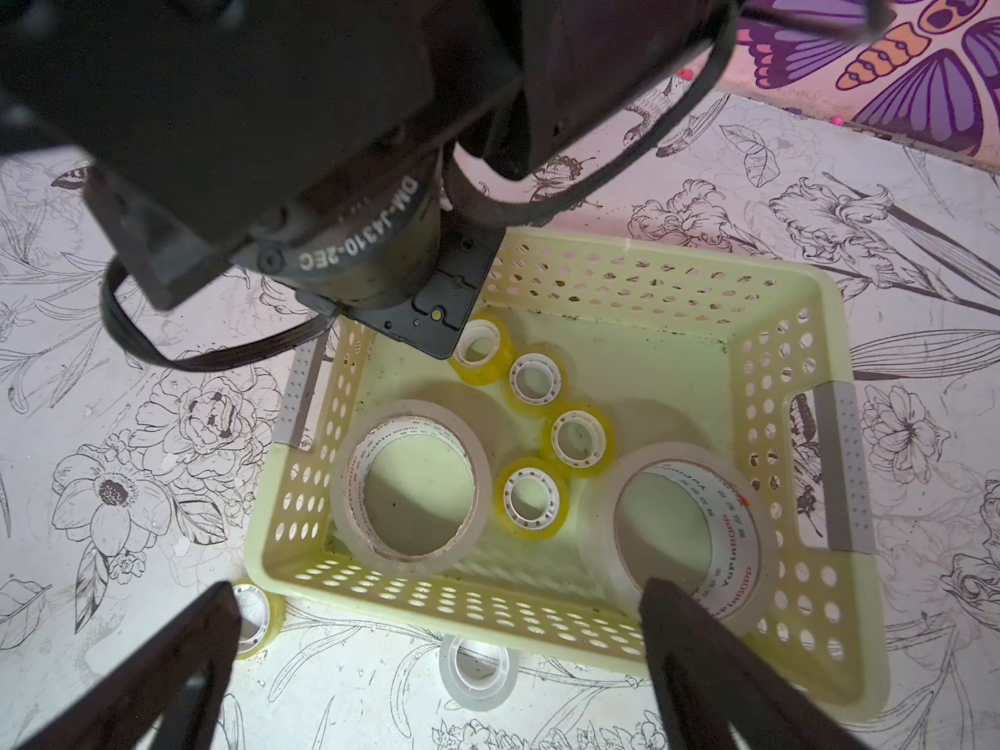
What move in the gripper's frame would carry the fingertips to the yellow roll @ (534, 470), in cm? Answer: right 6.0 cm; down 9.3 cm; forward 16.0 cm
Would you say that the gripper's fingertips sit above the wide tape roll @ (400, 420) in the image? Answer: no
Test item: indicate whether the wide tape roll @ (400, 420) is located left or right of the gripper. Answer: left
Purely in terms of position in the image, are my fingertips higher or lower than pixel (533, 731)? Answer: higher
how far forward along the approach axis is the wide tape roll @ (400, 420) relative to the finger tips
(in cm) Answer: roughly 16.4 cm
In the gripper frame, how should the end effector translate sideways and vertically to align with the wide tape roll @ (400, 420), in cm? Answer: left 2.8 cm; down 5.9 cm
